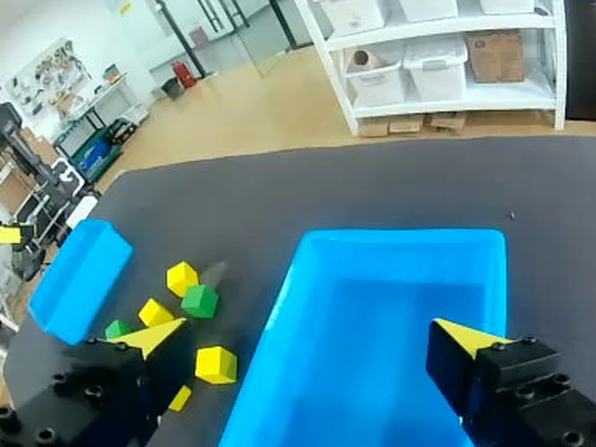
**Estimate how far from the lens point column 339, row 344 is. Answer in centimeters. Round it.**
The depth is 28 centimeters.

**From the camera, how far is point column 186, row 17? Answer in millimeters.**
Maybe 3417 millimeters.

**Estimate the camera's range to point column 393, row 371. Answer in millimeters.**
That's 242 millimeters.

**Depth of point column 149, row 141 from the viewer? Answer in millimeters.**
It's roughly 3401 millimeters from the lens.

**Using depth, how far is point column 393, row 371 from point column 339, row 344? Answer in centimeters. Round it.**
They're about 6 centimeters apart.

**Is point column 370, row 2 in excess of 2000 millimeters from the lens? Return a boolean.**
False

